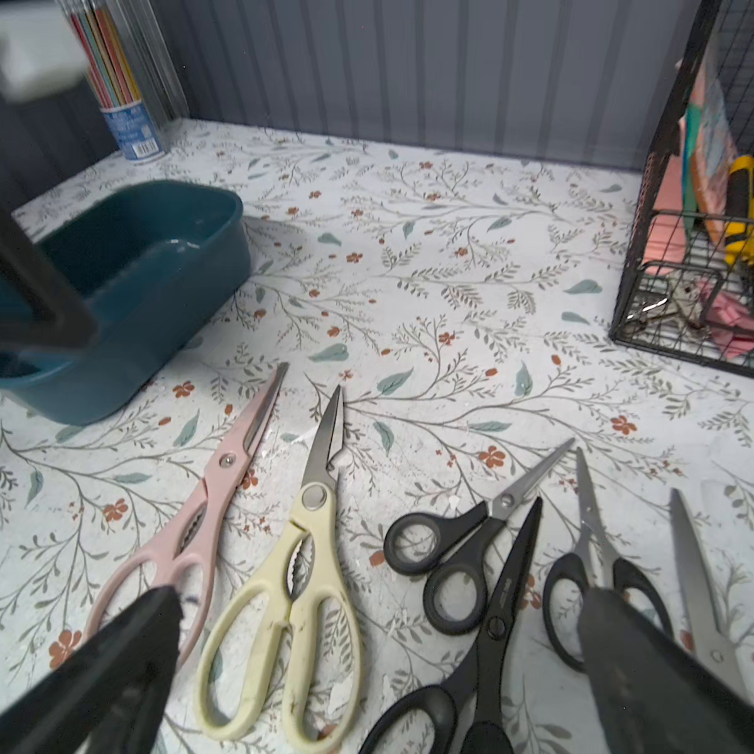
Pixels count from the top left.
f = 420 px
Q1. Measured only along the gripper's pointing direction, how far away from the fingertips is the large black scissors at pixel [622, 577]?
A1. around 9.1 cm

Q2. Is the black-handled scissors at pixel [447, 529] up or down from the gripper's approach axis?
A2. down

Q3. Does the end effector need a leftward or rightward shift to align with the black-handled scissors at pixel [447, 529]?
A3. right

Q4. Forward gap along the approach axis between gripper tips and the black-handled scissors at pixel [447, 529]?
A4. around 11.7 cm

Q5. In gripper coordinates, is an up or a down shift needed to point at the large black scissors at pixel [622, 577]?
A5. down

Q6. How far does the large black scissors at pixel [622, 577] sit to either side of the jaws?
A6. 12.3 cm right

